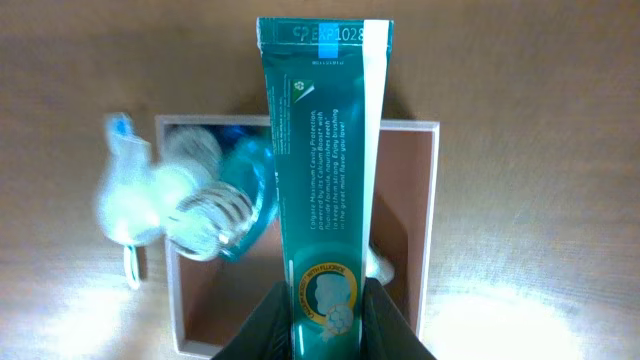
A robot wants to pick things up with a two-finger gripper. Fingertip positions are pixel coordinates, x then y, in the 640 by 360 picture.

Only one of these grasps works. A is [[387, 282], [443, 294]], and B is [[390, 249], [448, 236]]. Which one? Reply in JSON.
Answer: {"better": "B", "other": "off_balance"}

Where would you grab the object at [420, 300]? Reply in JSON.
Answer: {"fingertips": [[401, 218], [442, 213]]}

